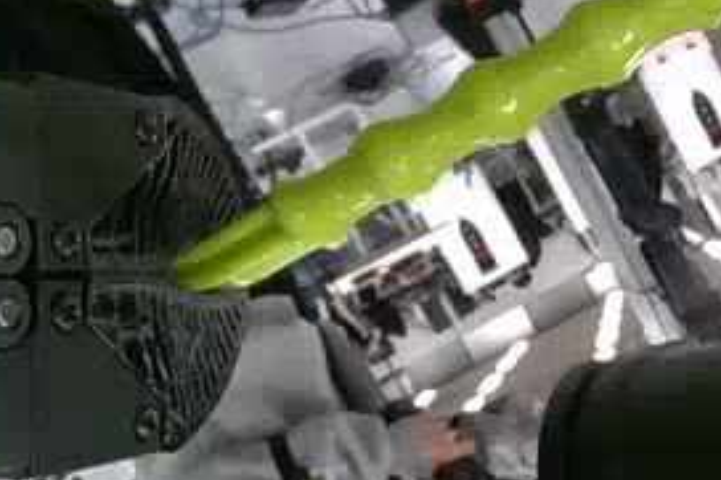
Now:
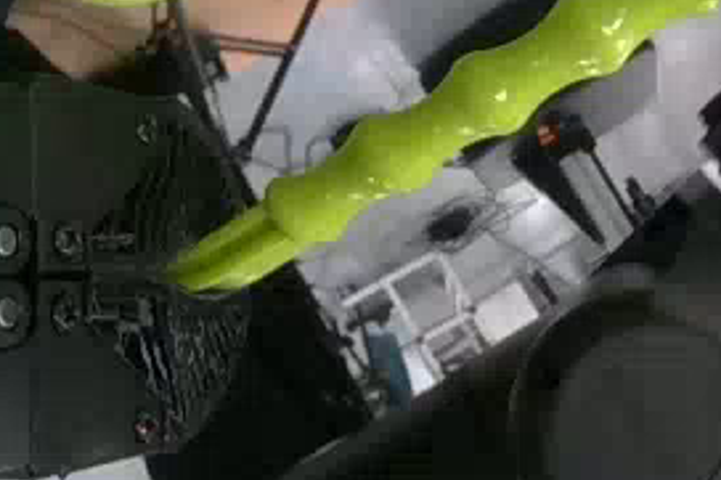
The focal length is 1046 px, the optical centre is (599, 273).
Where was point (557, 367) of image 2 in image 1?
moved
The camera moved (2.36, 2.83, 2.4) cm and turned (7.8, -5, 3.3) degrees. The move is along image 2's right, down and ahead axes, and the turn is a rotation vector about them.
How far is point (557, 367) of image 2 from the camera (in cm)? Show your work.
In image 1: it moved, so can't triangulate
Estimated depth ≈ 27.1 cm
